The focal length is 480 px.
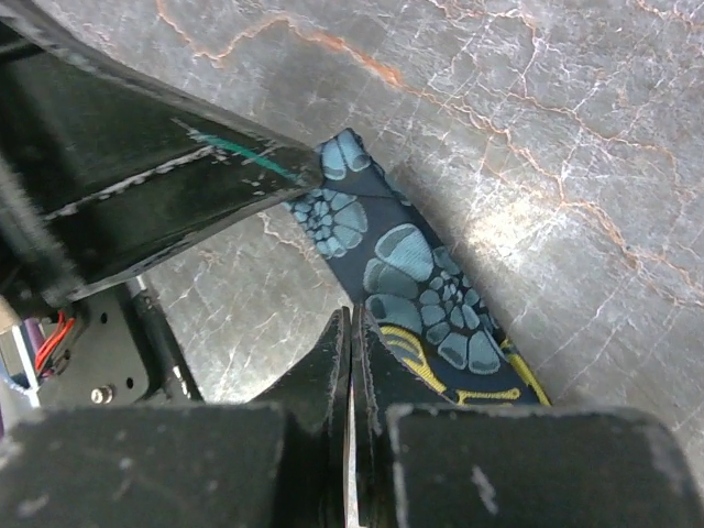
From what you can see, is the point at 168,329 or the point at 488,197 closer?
the point at 488,197

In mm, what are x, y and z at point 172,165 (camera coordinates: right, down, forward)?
(-51, -28, 136)

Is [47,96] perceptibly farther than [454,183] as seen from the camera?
No

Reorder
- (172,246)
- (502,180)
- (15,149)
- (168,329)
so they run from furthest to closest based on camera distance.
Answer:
(168,329) → (502,180) → (172,246) → (15,149)

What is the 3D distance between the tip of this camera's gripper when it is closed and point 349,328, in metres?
0.02

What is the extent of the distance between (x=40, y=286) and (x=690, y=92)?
7.75 inches

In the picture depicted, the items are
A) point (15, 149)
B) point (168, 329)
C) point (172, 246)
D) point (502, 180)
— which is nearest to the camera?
point (15, 149)

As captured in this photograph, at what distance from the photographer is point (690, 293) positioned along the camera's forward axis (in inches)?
5.64

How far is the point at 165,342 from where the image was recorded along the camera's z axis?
252 mm

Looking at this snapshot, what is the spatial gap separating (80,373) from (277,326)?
13.7 centimetres

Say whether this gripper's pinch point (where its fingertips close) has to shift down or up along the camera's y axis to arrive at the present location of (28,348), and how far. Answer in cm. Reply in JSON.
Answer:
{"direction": "down", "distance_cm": 3.9}

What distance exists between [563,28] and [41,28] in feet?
0.52

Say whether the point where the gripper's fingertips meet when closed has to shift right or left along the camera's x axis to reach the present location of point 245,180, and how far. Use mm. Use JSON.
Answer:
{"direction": "left", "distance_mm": 33}

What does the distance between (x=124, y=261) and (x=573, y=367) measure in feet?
0.48

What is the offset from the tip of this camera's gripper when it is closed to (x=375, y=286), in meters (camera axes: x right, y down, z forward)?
(0.008, -0.009, 0.015)

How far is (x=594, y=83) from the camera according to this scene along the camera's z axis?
158 millimetres

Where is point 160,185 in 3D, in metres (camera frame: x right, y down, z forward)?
(-0.056, -0.023, 0.138)

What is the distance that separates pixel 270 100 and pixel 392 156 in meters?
0.07

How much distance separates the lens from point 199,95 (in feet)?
0.81

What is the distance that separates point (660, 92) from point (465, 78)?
65 mm

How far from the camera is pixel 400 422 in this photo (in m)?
0.04

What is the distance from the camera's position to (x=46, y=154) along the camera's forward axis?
0.12 meters

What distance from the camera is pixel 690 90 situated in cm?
14.5

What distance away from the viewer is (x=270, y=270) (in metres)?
0.22

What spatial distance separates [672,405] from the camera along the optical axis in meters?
0.14

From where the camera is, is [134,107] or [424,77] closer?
[134,107]

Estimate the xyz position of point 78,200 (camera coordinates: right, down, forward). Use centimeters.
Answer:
(-7.2, -1.7, 12.6)
